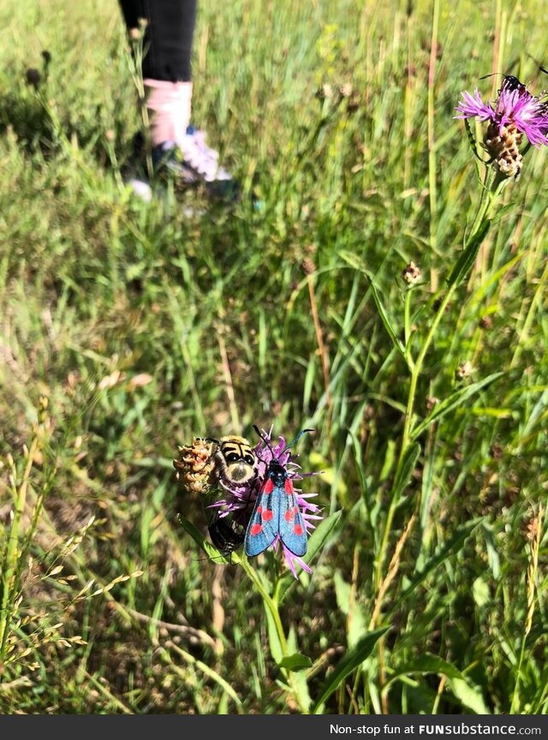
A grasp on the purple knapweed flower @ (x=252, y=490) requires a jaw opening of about 4.5 cm.
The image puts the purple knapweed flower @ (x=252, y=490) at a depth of 26.0 cm.
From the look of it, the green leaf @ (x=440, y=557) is 28.9 cm from the camera.
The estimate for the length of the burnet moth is 3.2 cm.
